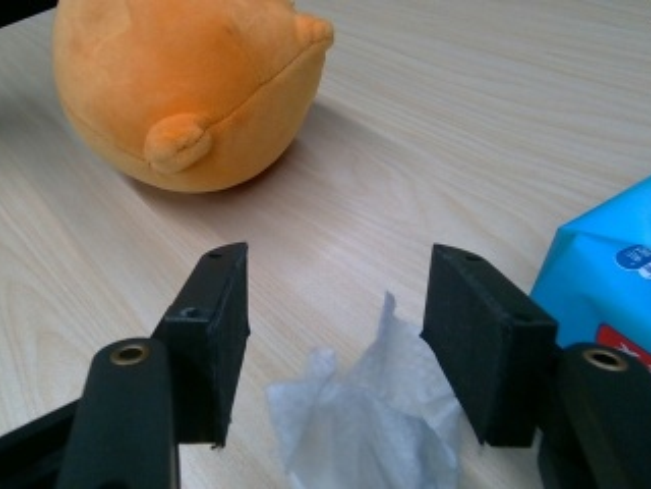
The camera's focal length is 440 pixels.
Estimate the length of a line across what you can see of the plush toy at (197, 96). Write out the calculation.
True size ≈ 12.1 cm
Endpoints: (60, 96), (314, 96)
Size in the image = 314 − 60 = 254 px
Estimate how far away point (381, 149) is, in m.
0.255
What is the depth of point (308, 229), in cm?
22.0
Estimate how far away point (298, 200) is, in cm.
23.6
